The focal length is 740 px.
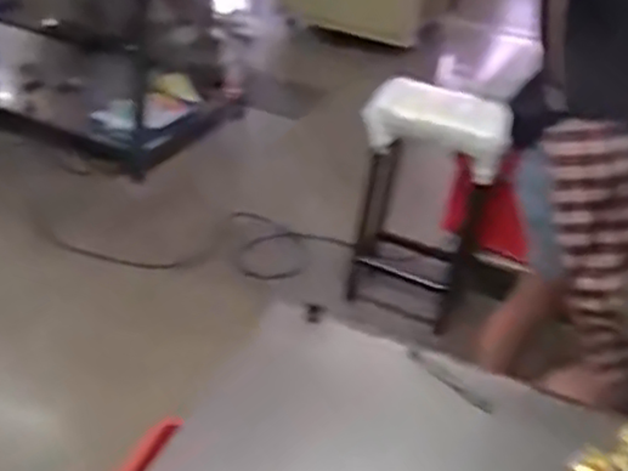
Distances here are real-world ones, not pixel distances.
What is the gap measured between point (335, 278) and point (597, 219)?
1.017 m

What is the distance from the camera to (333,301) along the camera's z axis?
211.6 centimetres

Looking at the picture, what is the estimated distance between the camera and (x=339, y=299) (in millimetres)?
2112

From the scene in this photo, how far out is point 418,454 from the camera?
3.229 feet

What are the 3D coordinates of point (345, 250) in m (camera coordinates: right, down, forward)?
(0.093, 0.045, 2.169)

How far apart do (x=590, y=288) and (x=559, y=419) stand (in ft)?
1.271

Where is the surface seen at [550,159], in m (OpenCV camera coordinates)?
(0.396, -0.127, 1.238)

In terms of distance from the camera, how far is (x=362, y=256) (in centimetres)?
213.9

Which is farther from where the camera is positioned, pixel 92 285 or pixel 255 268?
pixel 255 268

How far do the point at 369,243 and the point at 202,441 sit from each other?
1.154 metres

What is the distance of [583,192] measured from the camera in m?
1.209

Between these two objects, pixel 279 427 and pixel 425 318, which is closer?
pixel 279 427

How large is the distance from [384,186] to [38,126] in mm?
1296

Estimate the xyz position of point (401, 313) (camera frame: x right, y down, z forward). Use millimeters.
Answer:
(245, 219, 2065)

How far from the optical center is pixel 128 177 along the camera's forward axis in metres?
2.663

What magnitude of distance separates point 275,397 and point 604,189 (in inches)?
24.57

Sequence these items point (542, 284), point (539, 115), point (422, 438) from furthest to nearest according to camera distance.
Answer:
point (542, 284)
point (539, 115)
point (422, 438)

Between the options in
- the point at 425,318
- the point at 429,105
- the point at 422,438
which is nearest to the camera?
the point at 422,438

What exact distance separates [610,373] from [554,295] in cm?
16.7

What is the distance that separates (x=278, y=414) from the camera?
1.051 meters

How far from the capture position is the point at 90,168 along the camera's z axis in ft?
7.967

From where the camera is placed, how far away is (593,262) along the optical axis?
1225 millimetres

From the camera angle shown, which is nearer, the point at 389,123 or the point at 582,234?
the point at 582,234
